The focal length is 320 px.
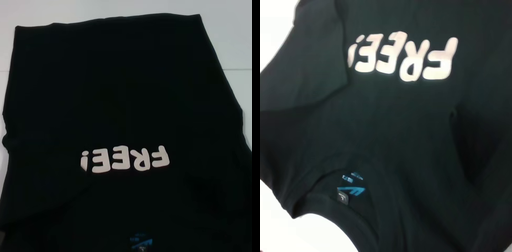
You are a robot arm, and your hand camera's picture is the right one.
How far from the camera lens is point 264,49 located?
647 millimetres

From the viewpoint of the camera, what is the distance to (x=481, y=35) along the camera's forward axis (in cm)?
30.6

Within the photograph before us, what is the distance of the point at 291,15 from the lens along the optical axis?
615 mm

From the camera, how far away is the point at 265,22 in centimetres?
68.1

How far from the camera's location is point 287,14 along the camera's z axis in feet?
2.060
